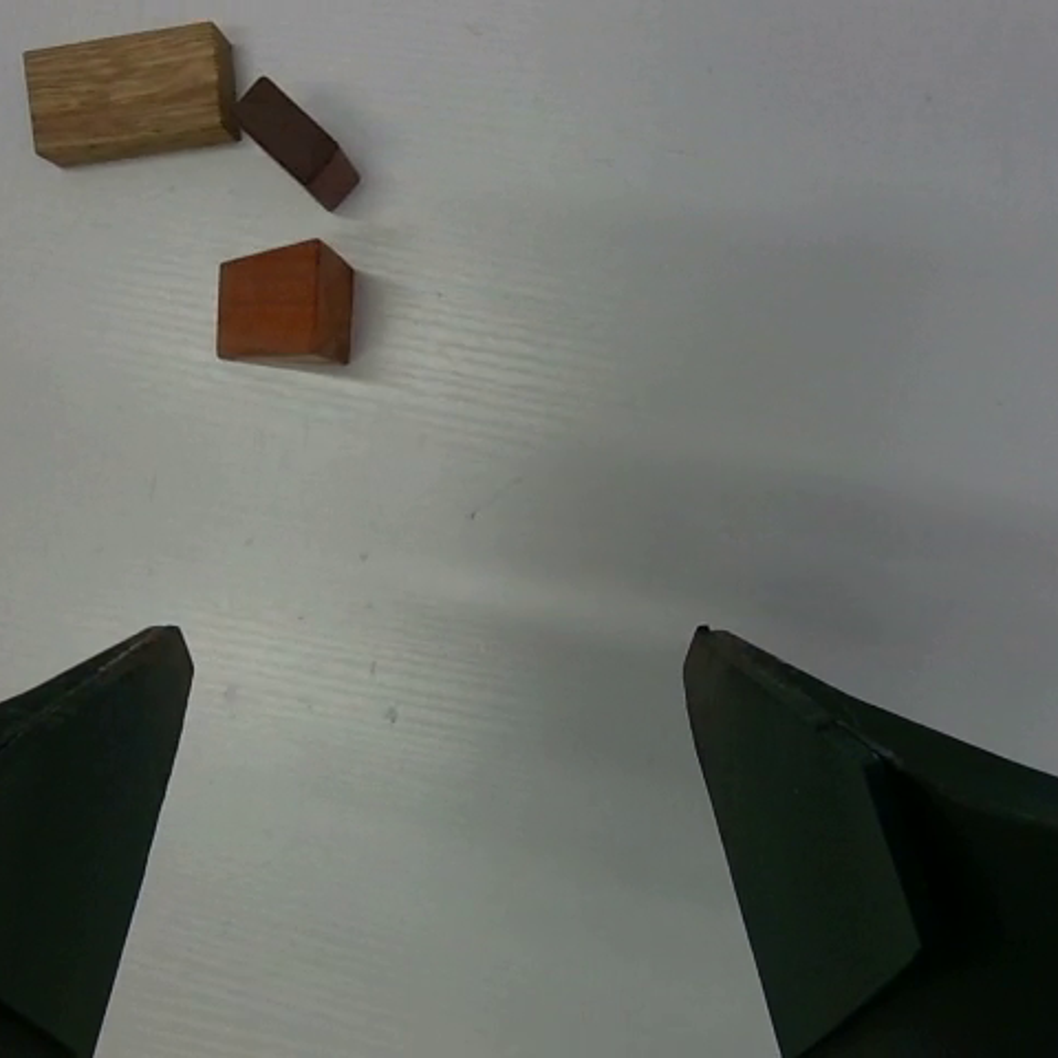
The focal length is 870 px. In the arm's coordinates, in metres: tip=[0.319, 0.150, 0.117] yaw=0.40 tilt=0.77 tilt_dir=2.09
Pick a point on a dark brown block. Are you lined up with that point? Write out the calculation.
Dark brown block: pixel (285, 131)
Going straight down, the gripper lands at: (479, 560)
Gap right in the picture ≈ -0.049 m
Gap up in the picture ≈ 0.117 m
Picture right, in the arm's axes = (cos(yaw), sin(yaw)) = (cos(0.40), sin(0.40)) = (0.921, 0.389)
Picture up, in the arm's axes = (-sin(yaw), cos(yaw)) = (-0.389, 0.921)
Move = gap right × picture right + gap up × picture up = -0.049 × (0.921, 0.389) + 0.117 × (-0.389, 0.921) = (-0.091, 0.089) m
New position = tip + move = (0.319, 0.150) + (-0.091, 0.089) = (0.228, 0.239) m
Length of the move = √((-0.091)² + 0.089²) = 0.127 m
Lined up (within 0.02 m)? 0.127 ≥ 0.02, so no
